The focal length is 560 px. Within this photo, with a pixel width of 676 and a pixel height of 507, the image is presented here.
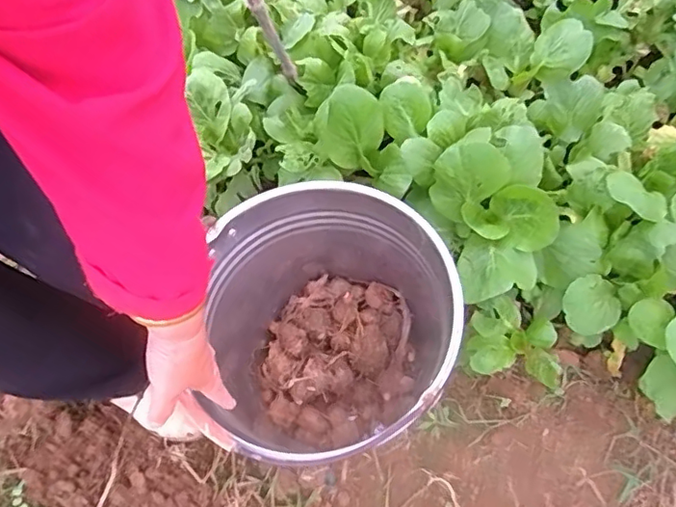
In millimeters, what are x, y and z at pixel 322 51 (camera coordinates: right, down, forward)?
(-26, -330, 914)

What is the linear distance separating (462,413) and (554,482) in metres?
0.152

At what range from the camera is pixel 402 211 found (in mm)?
669

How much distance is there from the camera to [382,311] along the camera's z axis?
2.717 feet

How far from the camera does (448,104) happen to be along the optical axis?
33.52 inches

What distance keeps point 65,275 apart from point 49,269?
1.4cm

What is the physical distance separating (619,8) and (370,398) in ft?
2.479

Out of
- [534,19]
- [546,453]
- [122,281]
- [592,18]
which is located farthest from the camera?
[534,19]

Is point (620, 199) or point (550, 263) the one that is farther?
point (550, 263)

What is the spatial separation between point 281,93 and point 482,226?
1.335ft

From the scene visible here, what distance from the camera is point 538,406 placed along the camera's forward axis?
2.734 ft

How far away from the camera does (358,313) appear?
0.826 meters

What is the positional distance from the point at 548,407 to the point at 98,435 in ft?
2.208

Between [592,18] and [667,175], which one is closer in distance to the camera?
[667,175]

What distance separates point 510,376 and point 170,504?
53.7cm

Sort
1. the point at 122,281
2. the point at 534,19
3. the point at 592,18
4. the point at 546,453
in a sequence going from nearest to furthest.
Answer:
the point at 122,281 → the point at 546,453 → the point at 592,18 → the point at 534,19

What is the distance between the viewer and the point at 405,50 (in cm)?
92.8

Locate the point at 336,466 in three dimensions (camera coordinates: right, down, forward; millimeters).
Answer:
(-2, 312, 818)

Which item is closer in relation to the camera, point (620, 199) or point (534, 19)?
point (620, 199)

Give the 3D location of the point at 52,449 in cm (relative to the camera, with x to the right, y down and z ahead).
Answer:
(-42.1, 28.9, 82.5)

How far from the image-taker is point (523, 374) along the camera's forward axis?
0.852m

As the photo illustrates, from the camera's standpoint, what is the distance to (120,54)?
0.890ft

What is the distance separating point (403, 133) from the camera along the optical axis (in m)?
0.856
